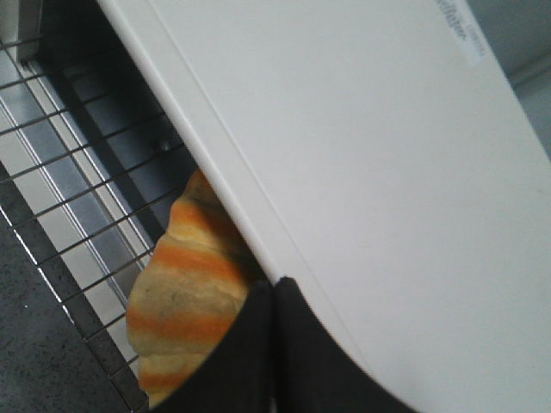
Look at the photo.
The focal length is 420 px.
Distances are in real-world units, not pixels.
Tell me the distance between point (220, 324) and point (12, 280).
around 154mm
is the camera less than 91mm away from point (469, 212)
no
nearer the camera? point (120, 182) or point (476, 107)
point (476, 107)
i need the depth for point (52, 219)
around 255mm
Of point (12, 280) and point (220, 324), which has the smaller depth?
point (220, 324)
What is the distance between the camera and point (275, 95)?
around 150mm
